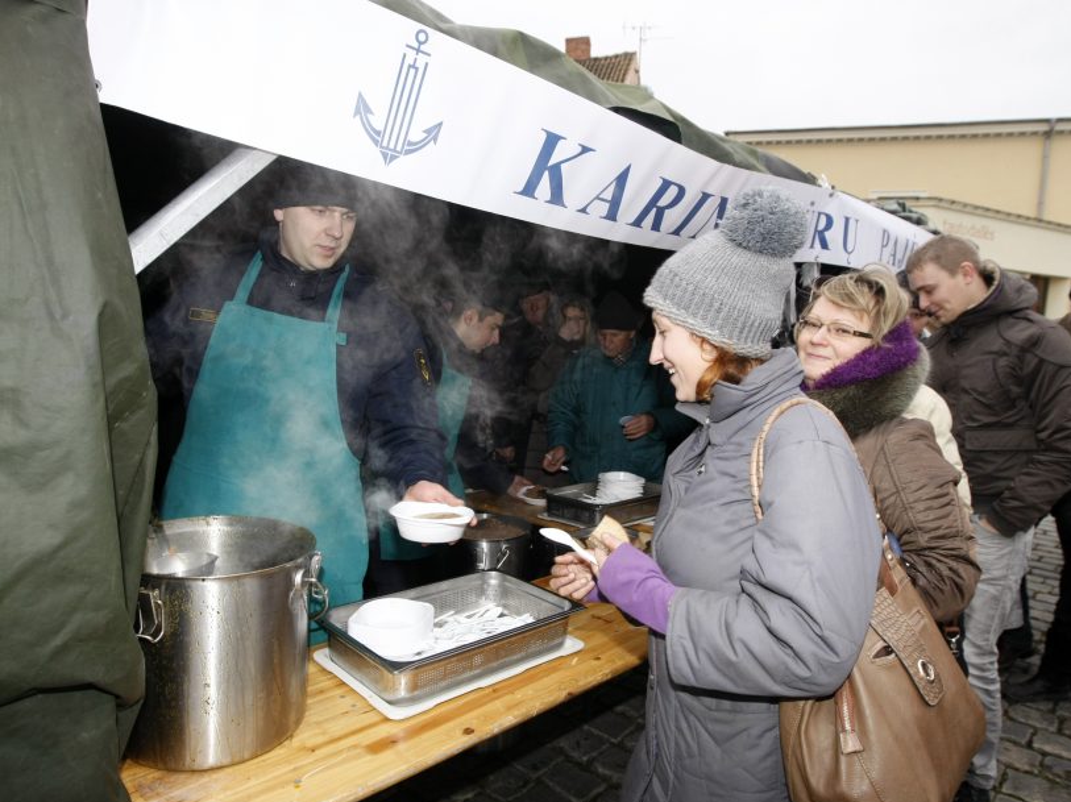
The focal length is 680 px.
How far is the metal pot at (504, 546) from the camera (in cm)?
279.7
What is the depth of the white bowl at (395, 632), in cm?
202.3
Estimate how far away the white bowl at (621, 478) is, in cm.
421.9
